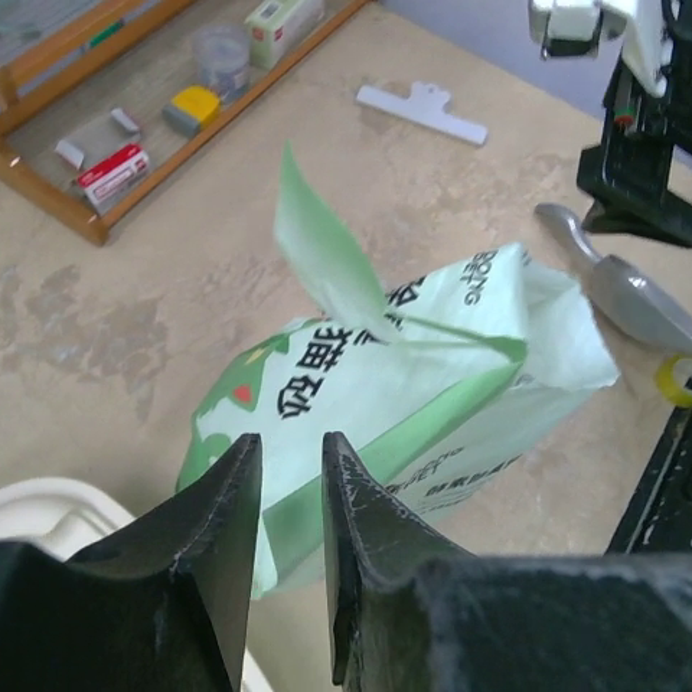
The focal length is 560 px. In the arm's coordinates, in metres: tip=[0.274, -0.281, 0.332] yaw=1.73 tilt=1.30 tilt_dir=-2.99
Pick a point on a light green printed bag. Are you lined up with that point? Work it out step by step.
Light green printed bag: at (446, 374)
Going straight down, the gripper lands at: (295, 569)
Offset right in the image ≈ 0.069 m
Offset up in the image ≈ 0.061 m
Image right, in the arm's axes = (cos(yaw), sin(yaw)) = (cos(1.73), sin(1.73)) = (-0.159, 0.987)
Image up, in the arm's axes = (-sin(yaw), cos(yaw)) = (-0.987, -0.159)
Move = offset right * image right + offset up * image up = 0.069 * (-0.159, 0.987) + 0.061 * (-0.987, -0.159) = (-0.071, 0.058) m
Goal = tip + move = (0.274, -0.281) + (-0.071, 0.058) = (0.203, -0.223) m
Length of the move = sqrt((-0.071)^2 + 0.058^2) = 0.092 m
Lined up (within 0.02 m)? 0.092 >= 0.02, so no
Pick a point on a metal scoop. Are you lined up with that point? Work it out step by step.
Metal scoop: at (624, 294)
Going straight down, the gripper lands at: (295, 569)
Offset right in the image ≈ 0.279 m
Offset up in the image ≈ 0.213 m
Image right, in the arm's axes = (cos(yaw), sin(yaw)) = (cos(1.73), sin(1.73)) = (-0.159, 0.987)
Image up, in the arm's axes = (-sin(yaw), cos(yaw)) = (-0.987, -0.159)
Move = offset right * image right + offset up * image up = 0.279 * (-0.159, 0.987) + 0.213 * (-0.987, -0.159) = (-0.255, 0.242) m
Goal = tip + move = (0.274, -0.281) + (-0.255, 0.242) = (0.019, -0.039) m
Length of the move = sqrt((-0.255)^2 + 0.242^2) = 0.352 m
Lined up (within 0.02 m)? 0.352 >= 0.02, so no
